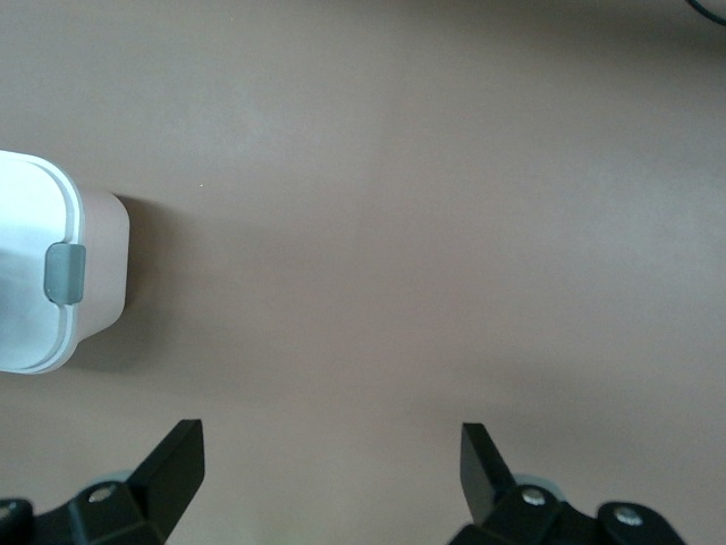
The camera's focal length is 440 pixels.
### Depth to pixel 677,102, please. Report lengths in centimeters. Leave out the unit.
55.2

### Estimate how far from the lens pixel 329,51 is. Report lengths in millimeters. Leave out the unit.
570

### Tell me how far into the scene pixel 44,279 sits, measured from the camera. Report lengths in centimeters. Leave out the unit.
45.6

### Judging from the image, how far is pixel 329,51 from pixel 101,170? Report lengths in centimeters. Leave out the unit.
35.3

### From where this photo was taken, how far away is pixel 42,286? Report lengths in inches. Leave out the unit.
18.0

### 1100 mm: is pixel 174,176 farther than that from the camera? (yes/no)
no

